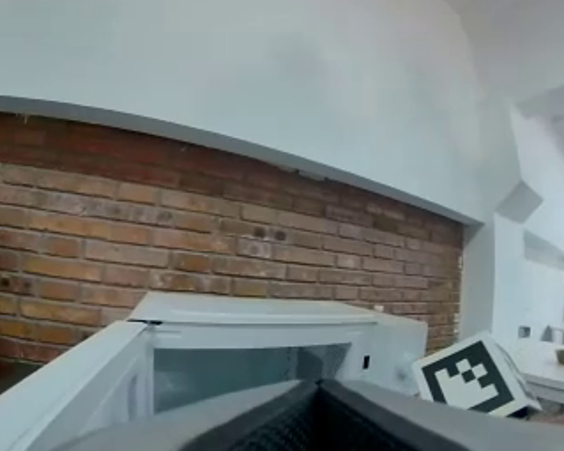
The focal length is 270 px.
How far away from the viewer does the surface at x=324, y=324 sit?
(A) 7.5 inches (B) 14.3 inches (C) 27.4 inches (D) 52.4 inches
(B) 14.3 inches

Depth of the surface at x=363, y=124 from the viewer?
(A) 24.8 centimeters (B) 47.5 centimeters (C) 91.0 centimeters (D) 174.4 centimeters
(C) 91.0 centimeters

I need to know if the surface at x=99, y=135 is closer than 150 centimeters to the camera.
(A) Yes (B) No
(A) Yes

